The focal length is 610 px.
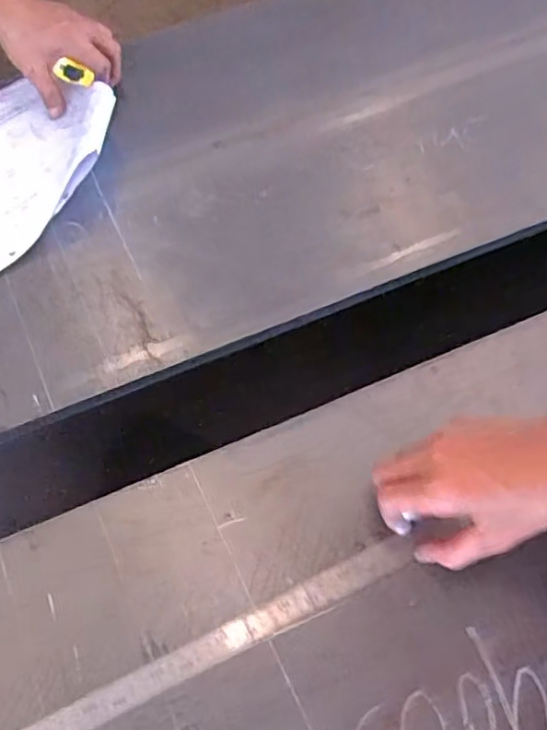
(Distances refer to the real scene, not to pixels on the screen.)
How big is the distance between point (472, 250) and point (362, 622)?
36.7 centimetres

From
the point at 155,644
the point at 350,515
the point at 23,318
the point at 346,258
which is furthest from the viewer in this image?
the point at 346,258

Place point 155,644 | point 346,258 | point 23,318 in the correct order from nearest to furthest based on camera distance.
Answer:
point 155,644, point 23,318, point 346,258

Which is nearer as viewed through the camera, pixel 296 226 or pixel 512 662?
pixel 512 662

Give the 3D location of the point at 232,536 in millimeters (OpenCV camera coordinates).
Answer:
(-36, 131, 463)

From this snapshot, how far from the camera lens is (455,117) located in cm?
70.6

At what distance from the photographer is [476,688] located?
43.2 cm

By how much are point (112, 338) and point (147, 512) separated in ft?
0.557

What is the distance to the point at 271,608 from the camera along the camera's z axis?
439 millimetres

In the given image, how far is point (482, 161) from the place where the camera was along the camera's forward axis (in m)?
0.688

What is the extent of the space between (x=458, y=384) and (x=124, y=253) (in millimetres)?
325

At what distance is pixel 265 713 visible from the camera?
1.333ft

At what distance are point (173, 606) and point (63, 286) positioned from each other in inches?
12.22

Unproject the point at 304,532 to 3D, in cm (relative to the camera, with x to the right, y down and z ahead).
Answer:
(1.8, 12.8, 47.4)

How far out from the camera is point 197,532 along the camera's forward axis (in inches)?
18.11

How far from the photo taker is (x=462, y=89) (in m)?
0.729

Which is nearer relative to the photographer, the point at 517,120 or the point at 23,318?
the point at 23,318

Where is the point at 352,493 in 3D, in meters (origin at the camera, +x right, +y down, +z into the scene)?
(0.056, 0.102, 0.494)

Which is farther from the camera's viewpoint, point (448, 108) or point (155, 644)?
point (448, 108)

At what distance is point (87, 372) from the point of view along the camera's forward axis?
0.521 metres

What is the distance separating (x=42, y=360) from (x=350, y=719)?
1.205 feet

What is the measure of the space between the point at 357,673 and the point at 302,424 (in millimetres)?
186

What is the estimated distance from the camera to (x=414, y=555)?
1.522ft
